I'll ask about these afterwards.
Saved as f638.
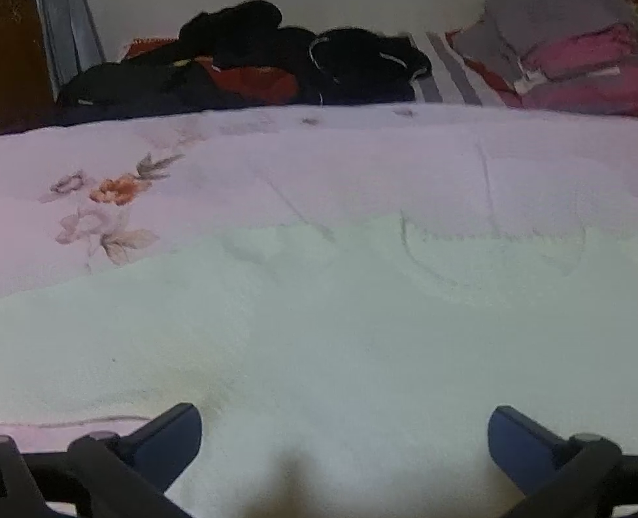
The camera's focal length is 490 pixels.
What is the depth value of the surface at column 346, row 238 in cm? 35.8 cm.
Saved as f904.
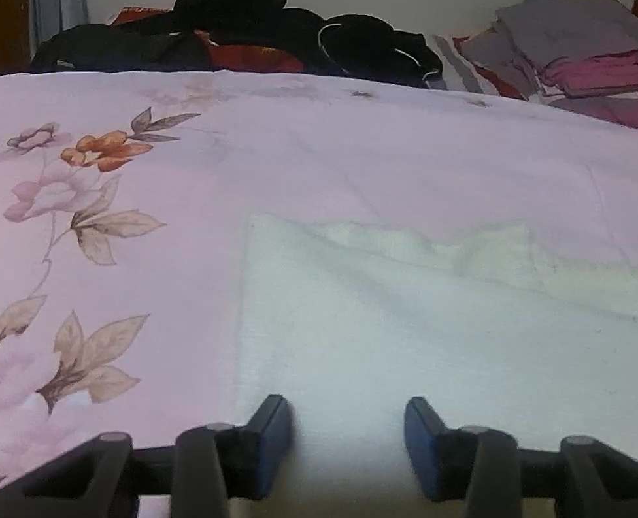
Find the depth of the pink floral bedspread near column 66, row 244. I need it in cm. 22.5 cm.
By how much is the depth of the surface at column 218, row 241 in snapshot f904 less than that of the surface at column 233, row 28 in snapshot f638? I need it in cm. 113.2 cm.
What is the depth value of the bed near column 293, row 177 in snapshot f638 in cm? 42.4 cm.
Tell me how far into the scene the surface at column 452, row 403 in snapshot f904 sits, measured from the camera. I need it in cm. 16.5 cm.
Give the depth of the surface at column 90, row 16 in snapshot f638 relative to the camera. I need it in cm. 169.4 cm.
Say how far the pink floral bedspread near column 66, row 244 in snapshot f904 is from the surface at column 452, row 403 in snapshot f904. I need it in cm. 19.7 cm.
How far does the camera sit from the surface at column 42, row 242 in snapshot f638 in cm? 37.9 cm.
